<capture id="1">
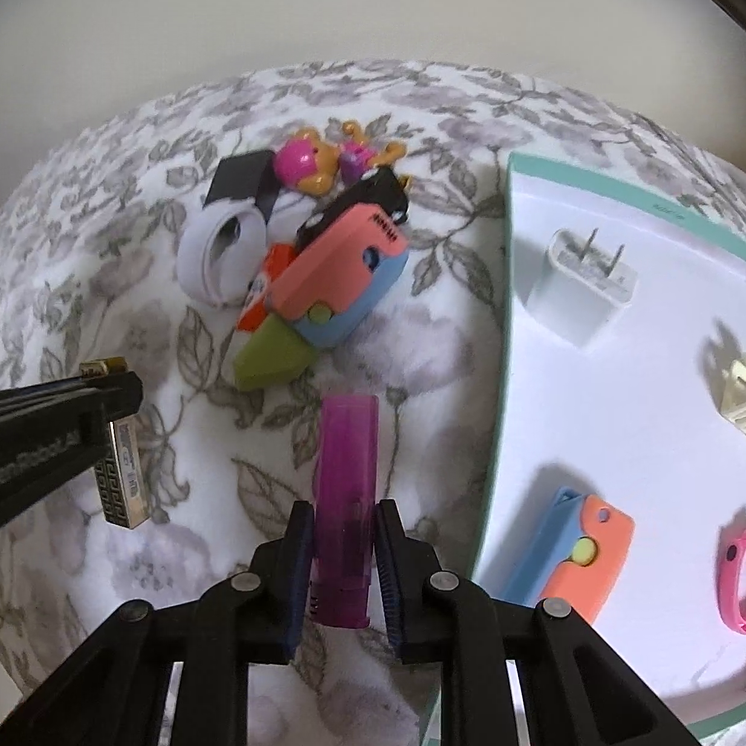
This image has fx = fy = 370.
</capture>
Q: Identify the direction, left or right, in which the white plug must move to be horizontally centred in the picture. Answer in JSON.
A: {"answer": "left"}
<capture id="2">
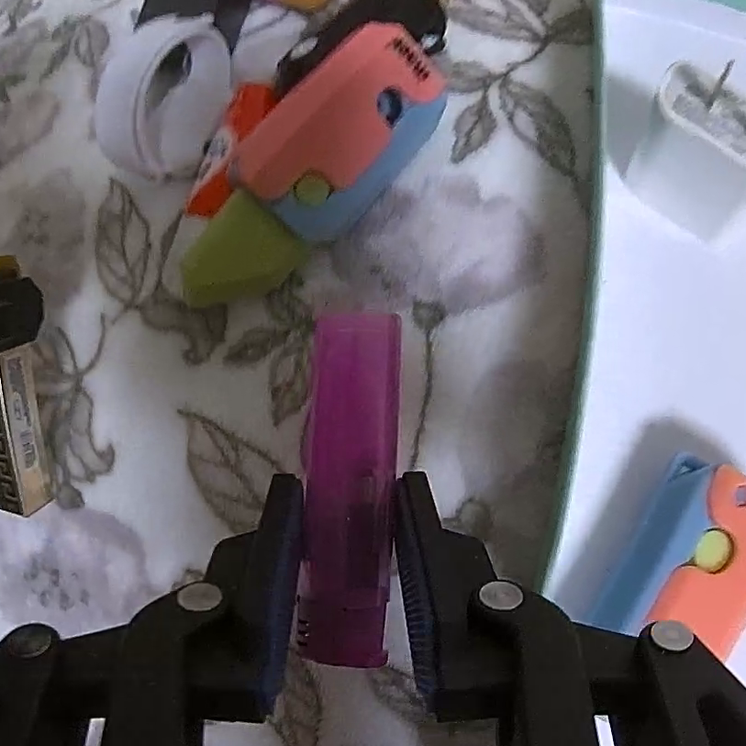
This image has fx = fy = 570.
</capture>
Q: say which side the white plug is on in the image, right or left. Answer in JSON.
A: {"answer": "right"}
